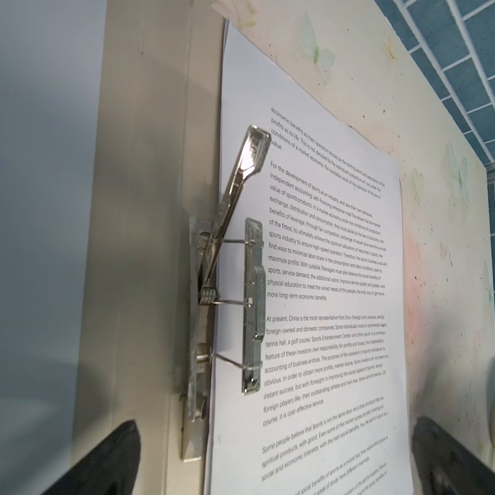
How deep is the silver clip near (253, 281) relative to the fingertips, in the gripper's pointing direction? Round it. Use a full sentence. Along the tool axis, the silver clip near (253, 281) sits beyond the tool tip by 2 inches.
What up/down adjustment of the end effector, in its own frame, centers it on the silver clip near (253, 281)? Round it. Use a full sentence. The TCP, moving up or down in the end effector's frame to center on the silver clip near (253, 281), needs to go 1 inch up.
